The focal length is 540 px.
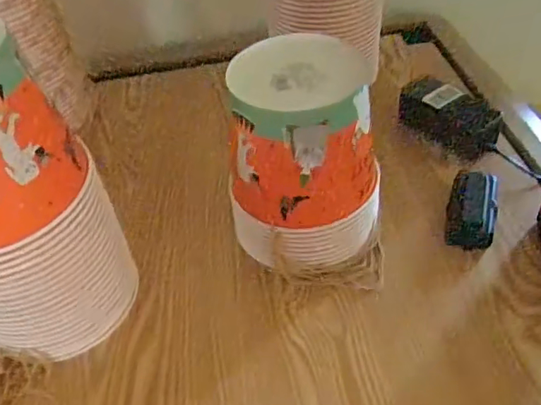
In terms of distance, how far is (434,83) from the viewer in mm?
729

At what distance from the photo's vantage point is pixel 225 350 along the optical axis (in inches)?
21.23

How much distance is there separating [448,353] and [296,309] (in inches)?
6.10

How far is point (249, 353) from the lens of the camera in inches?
21.02

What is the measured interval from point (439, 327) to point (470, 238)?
123mm

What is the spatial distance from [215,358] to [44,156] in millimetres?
254

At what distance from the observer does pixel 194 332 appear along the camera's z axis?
0.554 meters

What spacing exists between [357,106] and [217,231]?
25.7 centimetres

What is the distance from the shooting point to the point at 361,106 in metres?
0.485

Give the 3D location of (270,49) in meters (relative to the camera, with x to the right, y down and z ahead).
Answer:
(0.000, -0.150, 0.528)

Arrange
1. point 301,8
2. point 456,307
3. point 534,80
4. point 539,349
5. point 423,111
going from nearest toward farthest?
point 539,349
point 456,307
point 423,111
point 301,8
point 534,80

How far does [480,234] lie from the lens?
0.607m

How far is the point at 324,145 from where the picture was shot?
487 mm

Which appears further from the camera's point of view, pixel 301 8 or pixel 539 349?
pixel 301 8

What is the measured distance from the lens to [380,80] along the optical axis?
2.674 ft

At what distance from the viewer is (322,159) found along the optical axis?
49.5cm

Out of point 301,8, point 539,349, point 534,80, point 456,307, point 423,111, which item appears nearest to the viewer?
point 539,349

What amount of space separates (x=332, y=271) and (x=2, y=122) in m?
0.352

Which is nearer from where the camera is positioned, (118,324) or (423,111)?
(118,324)

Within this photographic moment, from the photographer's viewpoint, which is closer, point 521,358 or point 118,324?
point 521,358

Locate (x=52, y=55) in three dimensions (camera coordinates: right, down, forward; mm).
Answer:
(-291, -196, 720)

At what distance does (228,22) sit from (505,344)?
670 mm

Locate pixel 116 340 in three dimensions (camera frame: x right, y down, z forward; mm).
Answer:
(-156, 141, 550)
